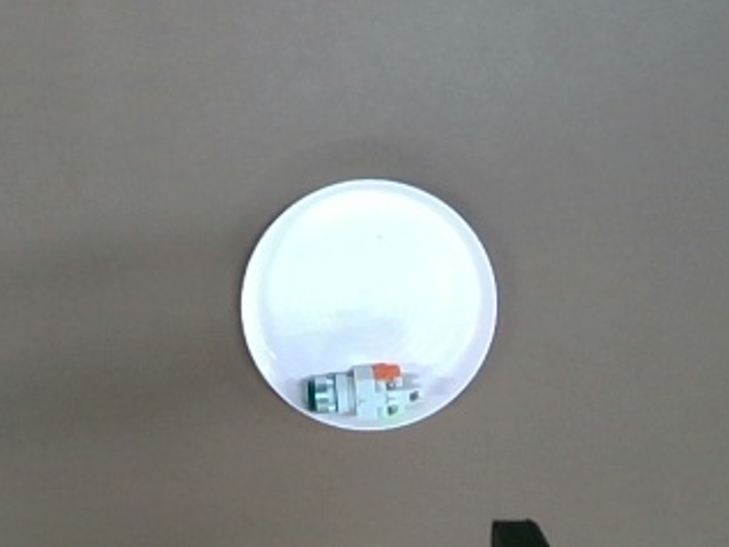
Query: Using depth, how far is the spot at pixel (520, 185) from the spot at pixel (408, 127), in m? Roughly is fine. Reply in plain English.
Result: Going straight from the spot at pixel (520, 185) to the spot at pixel (408, 127) covers 0.09 m.
Query: Let me know the depth of the spot at pixel (396, 116). In m, please. Roughly is fine. Reply in plain English.
Result: The spot at pixel (396, 116) is at a depth of 0.64 m.
Query: Quick one: depth of the spot at pixel (37, 272), in m? Roughly is fine. Reply in plain English.
Result: In this image, the depth of the spot at pixel (37, 272) is roughly 0.65 m.
